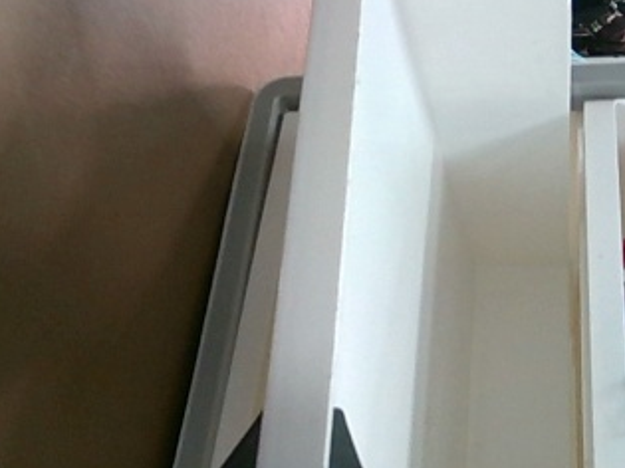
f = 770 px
Depth to the point at (542, 20), please.
(A) 12.7 centimeters
(B) 26.8 centimeters
B
What's the camera-distance offset of the point at (62, 308) beyond the point at (276, 342)?
(A) 16.8 centimeters
(B) 4.1 centimeters
(C) 8.3 centimeters
C
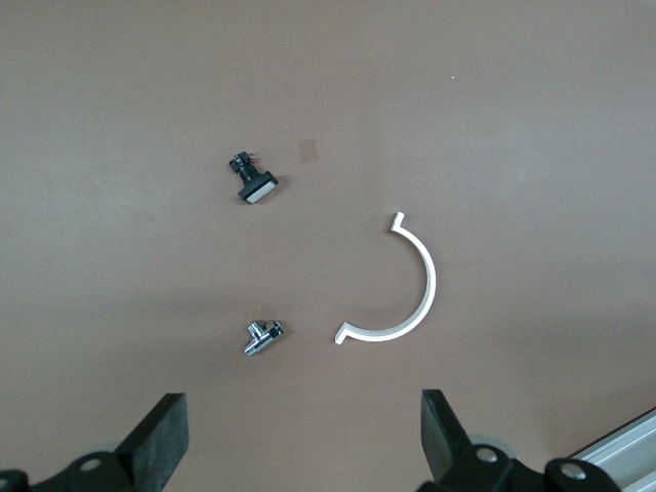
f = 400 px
Depth to the point at (606, 417), please.
(A) 120.9 centimeters
(B) 55.2 centimeters
B
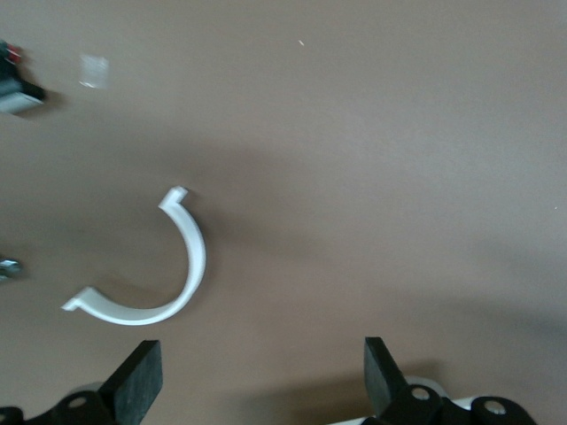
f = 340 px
Depth to the point at (307, 306), please.
(A) 63.9 centimeters
(B) 40.3 centimeters
B
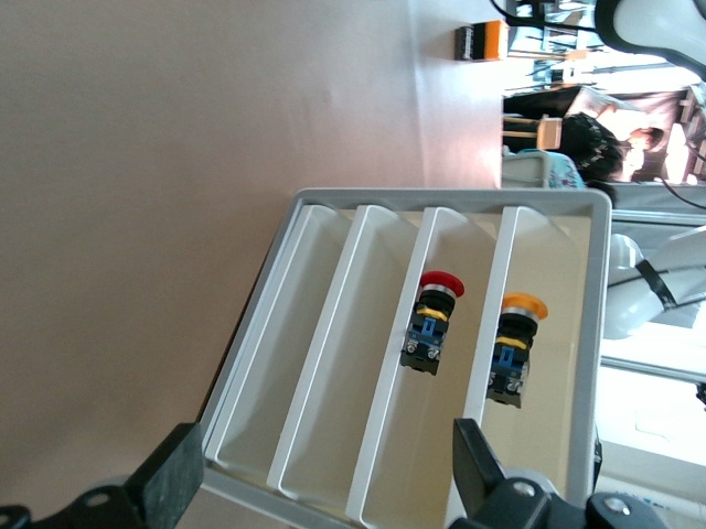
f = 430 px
Depth to the point at (34, 207), please.
(A) 23.6 centimeters
(B) 7.8 centimeters
(C) 13.6 centimeters
(D) 4.5 centimeters
A
